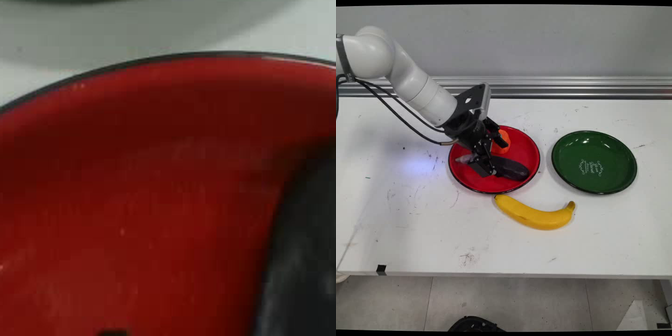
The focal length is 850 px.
**How far back from the lens is the dark eggplant at [335, 303]? Use cm. Roughly is fine. Number only.**
20

**Would you say the point at [189, 24] lies more than 20 cm from where the camera is?**
Yes.

**So how far is the point at [189, 24] from the dark eggplant at [335, 303]? Use cm. Roughly is fine. Number only.**
13

